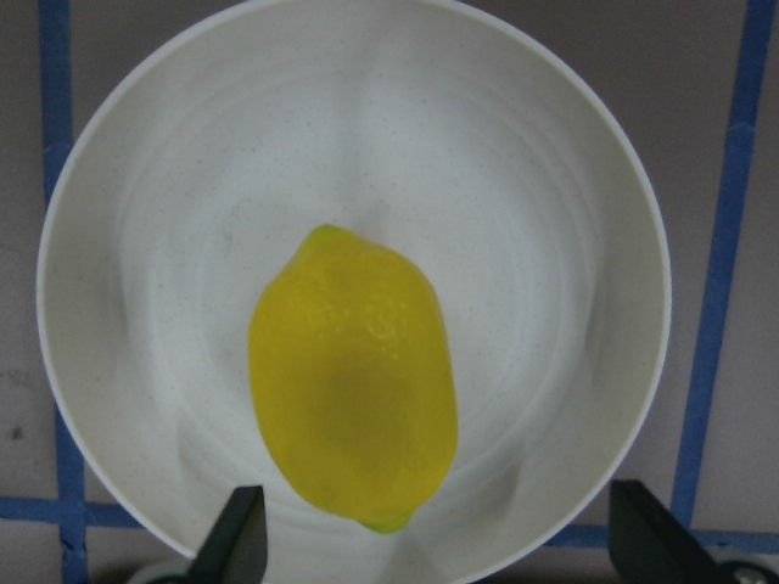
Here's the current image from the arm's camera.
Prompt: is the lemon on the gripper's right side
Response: nope

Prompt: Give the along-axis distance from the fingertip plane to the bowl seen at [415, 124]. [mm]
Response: 41 mm

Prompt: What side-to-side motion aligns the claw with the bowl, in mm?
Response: left: 4 mm

